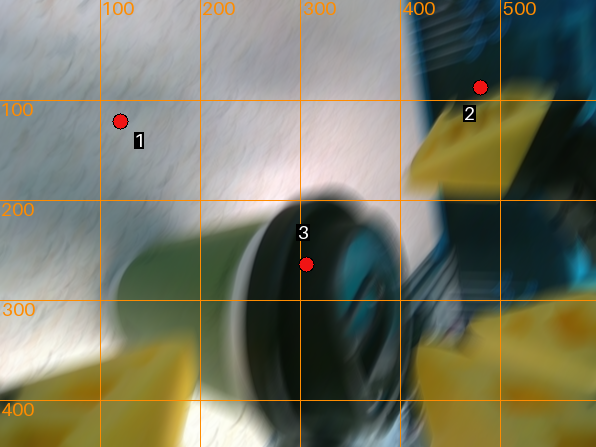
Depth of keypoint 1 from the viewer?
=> ~18.2 cm
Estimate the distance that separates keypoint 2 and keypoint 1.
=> ~63.4 cm
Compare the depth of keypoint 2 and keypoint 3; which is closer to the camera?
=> Keypoint 3
